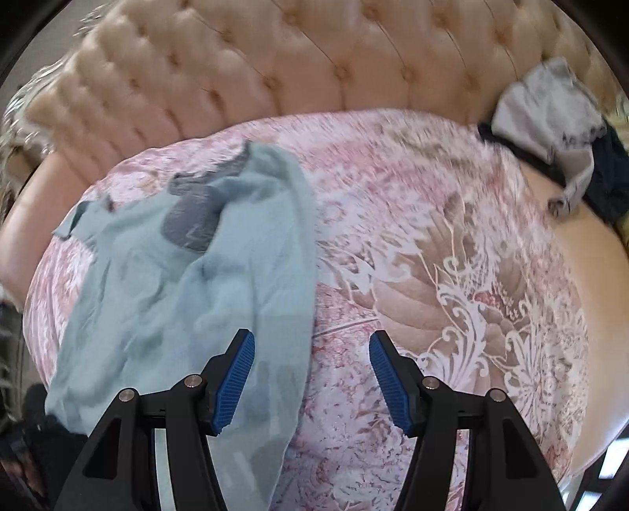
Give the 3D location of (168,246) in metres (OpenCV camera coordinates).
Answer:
(-0.138, -0.024, 0.206)

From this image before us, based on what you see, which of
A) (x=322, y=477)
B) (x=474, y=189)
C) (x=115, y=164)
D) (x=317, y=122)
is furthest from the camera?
(x=115, y=164)

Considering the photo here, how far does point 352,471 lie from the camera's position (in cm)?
12.9

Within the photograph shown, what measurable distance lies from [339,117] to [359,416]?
46.3 centimetres

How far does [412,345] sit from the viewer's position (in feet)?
0.551

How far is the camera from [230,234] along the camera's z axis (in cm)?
20.7

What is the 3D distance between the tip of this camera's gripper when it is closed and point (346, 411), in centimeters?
7.0

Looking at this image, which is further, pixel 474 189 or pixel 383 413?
pixel 474 189

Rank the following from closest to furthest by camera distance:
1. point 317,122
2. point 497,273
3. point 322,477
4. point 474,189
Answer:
point 322,477, point 497,273, point 474,189, point 317,122

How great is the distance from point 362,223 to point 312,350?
0.130 m

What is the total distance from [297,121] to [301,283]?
0.374 m

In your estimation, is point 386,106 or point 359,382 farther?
point 386,106

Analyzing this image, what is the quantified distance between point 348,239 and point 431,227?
3.49 inches

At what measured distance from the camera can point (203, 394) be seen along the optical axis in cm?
6.9

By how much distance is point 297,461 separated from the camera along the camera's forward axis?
134 mm

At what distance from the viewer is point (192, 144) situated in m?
0.470

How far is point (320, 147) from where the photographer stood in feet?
1.078

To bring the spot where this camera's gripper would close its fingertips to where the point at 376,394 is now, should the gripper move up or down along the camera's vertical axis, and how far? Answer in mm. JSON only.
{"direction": "down", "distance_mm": 51}

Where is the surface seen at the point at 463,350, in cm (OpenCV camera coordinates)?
(12.0, 6.2, 15.8)

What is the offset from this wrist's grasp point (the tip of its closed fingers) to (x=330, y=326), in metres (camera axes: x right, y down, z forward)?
(0.014, 0.005, 0.051)

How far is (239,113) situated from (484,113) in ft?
1.785

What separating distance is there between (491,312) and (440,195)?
0.488ft

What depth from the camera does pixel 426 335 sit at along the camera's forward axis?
0.556 feet

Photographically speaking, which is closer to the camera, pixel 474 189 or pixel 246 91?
pixel 474 189

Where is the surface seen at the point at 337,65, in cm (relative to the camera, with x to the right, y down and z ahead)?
(4.9, -38.4, 33.3)

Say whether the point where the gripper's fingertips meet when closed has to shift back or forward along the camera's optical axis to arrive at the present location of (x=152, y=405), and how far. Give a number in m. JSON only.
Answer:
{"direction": "back", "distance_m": 0.067}

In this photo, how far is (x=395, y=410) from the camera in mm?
73
